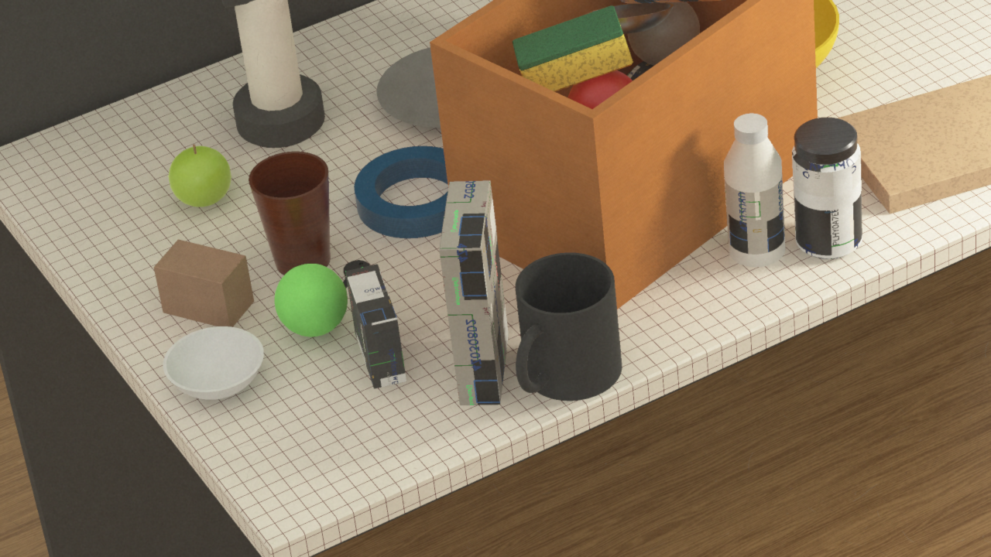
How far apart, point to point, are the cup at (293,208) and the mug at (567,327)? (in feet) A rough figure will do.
1 ft.
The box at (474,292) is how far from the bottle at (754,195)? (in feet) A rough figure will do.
1 ft.
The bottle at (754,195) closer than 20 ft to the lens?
Yes.
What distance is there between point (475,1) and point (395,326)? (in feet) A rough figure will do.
2 ft.
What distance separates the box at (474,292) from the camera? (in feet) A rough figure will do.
9 ft.
